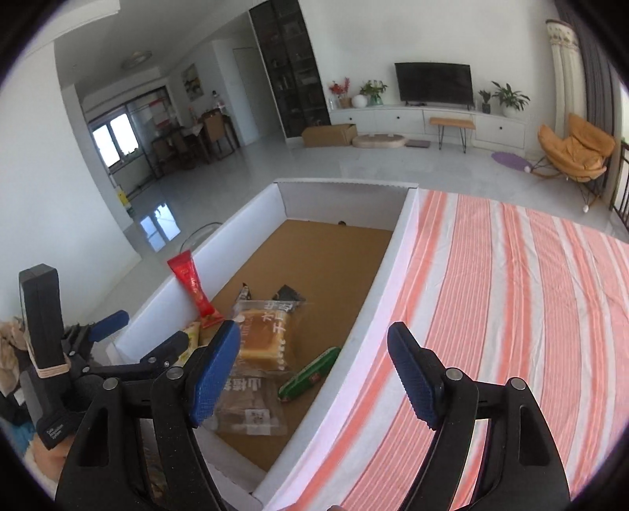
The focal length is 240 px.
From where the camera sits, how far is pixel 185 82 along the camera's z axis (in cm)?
342.1

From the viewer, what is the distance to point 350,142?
100.89 inches

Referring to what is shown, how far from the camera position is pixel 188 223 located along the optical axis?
2089mm

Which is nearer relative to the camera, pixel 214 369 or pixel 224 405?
pixel 214 369

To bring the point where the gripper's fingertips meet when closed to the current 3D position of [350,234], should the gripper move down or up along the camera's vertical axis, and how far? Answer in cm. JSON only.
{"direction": "up", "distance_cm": 8.5}

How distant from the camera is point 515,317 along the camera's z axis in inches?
9.59

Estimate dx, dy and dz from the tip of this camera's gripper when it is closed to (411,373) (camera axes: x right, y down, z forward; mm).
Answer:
(38, 8, -48)

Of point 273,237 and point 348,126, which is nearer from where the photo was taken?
point 273,237

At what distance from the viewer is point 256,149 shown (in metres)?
3.494

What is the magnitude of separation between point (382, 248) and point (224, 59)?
15.159 ft

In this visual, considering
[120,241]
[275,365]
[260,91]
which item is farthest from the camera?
[260,91]

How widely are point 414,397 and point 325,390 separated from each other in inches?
4.30

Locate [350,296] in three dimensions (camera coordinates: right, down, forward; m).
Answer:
(0.059, 0.055, 0.351)

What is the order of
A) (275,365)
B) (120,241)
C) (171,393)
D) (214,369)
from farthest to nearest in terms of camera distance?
1. (120,241)
2. (275,365)
3. (214,369)
4. (171,393)

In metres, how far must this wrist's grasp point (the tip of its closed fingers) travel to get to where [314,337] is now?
0.196

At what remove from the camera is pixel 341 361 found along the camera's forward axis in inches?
7.28

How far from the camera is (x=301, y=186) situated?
49.1 centimetres

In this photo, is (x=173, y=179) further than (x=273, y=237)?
Yes

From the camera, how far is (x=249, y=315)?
9.86 inches

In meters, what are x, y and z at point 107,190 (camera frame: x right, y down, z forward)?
(-2.392, -0.818, 2.011)

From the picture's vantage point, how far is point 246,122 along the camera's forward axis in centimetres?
373.6

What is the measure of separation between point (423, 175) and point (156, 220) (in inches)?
110.46

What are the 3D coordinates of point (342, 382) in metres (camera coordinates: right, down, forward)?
(0.025, 0.096, 0.171)

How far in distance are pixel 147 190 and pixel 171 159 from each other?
771mm

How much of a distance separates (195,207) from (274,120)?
259.5cm

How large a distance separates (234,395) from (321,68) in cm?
328.1

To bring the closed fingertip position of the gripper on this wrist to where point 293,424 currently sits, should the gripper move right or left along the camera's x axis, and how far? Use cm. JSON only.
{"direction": "left", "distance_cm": 2.1}
